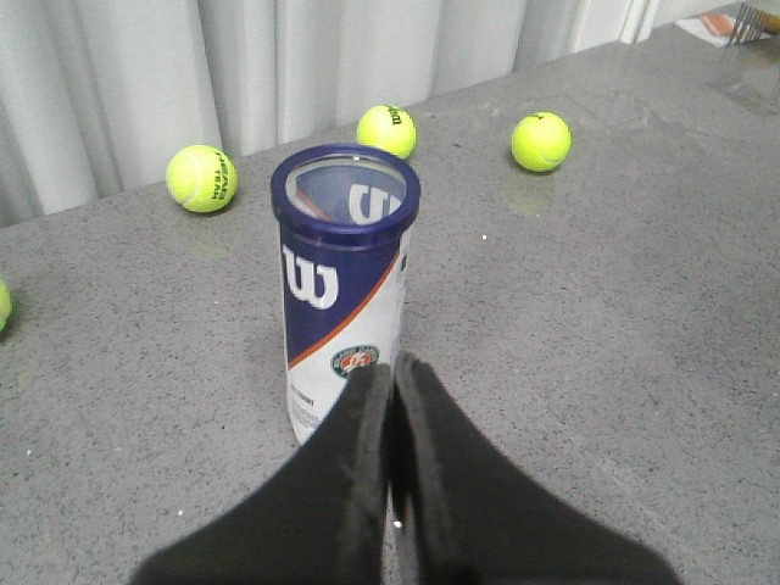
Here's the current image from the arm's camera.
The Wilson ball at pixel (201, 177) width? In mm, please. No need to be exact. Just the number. 66
